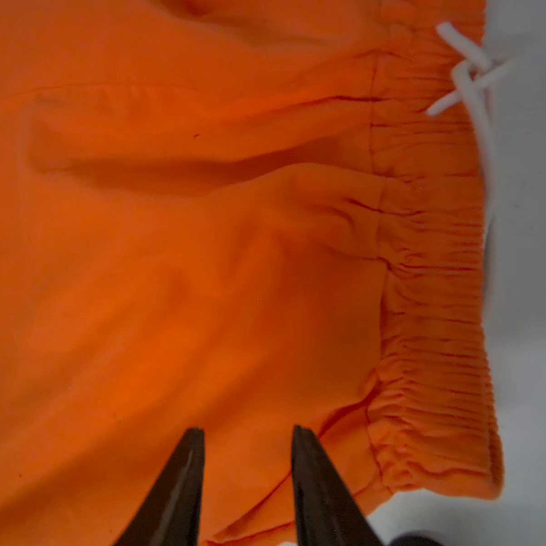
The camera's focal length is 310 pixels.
<question>If an object at the centre and the orange shorts located at [159, 230] were listed from left to right, would the orange shorts located at [159, 230] be listed after or before the centre object?</question>
<answer>before</answer>
<question>To move the knotted white drawstring located at [472, 89] toward the frame edge it is already nearest, should the wrist yaw right or left?</question>
<answer>left</answer>
